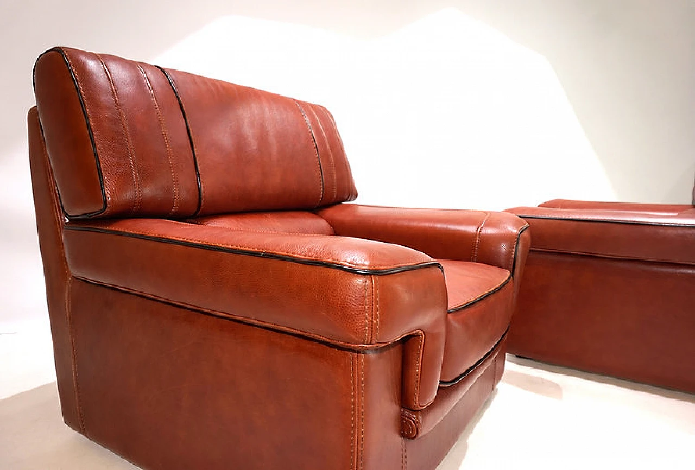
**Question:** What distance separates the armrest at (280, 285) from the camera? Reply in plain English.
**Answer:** In camera coordinates, the armrest at (280, 285) has a depth of 1.00 meters.

